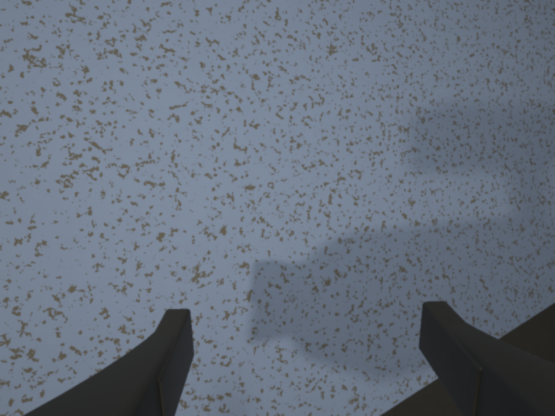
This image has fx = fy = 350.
[request] The spot at 389,277: how far in front of the fingers, along the direction the hand points?
1. 0.157 meters
2. 0.080 meters
3. 0.307 meters
4. 0.041 meters
[reply] 2. 0.080 meters
[request] In its own camera frame, must the tool tip rise or drop to point straight at the spot at 20,19?
1. up
2. down
[reply] 1. up
[request] Are my finger tips less than 0.2 meters off from the spot at 413,255?
1. Yes
2. No
[reply] 1. Yes
[request] Teleop check — nudging the hand 0.1 meters forward, would it still be short of the spot at 20,19?
1. No
2. Yes
[reply] 1. No
[request] Need the left-right offset of the spot at 20,19 wrt the fingertips.
1. right 0.108 meters
2. left 0.108 meters
[reply] 2. left 0.108 meters
[request] Is the spot at 389,277 leftward or rightward of the gripper?
1. right
2. left
[reply] 1. right
